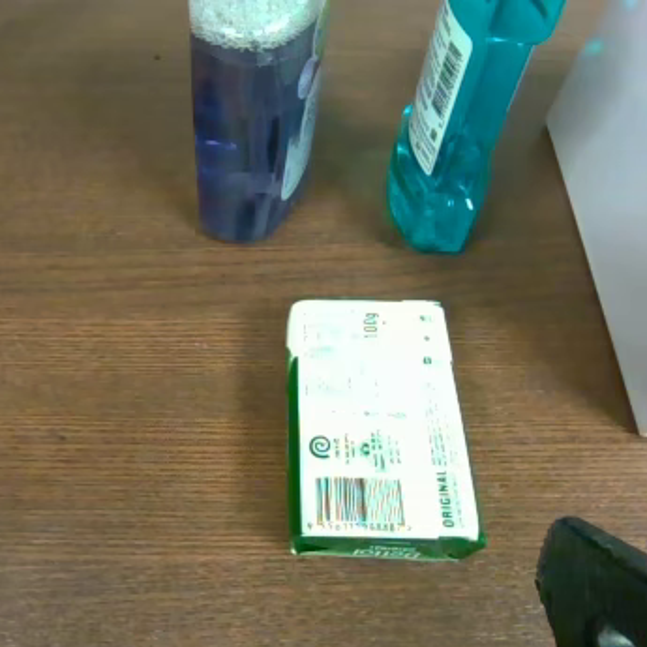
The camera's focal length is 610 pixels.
- Work out how the tool tip must move in its own frame to touch the teal bottle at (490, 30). [centimetres] Use signs: + is right and up and forward.
= [8, 8, 15]
- From the tips of the fingers, how far is it to the green-and-white Dettol soap carton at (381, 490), in centimetres?
= 9
